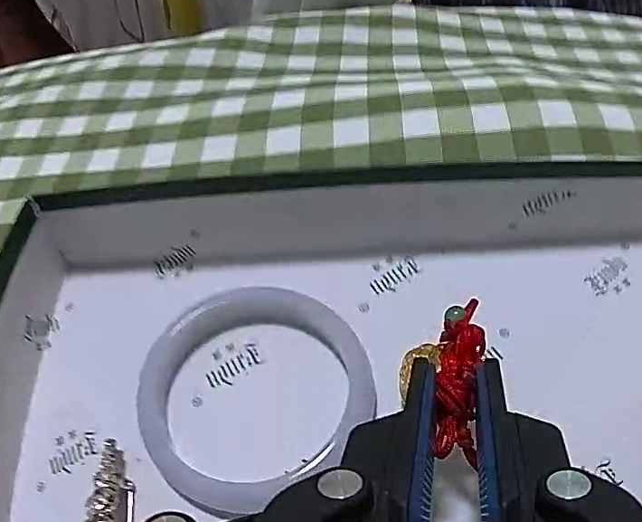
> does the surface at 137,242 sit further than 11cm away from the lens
Yes.
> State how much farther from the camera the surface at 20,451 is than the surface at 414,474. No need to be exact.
7cm.
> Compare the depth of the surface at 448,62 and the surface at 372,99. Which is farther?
The surface at 448,62.
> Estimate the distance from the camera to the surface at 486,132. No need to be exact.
21cm.
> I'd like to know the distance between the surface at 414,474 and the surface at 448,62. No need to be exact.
25cm.
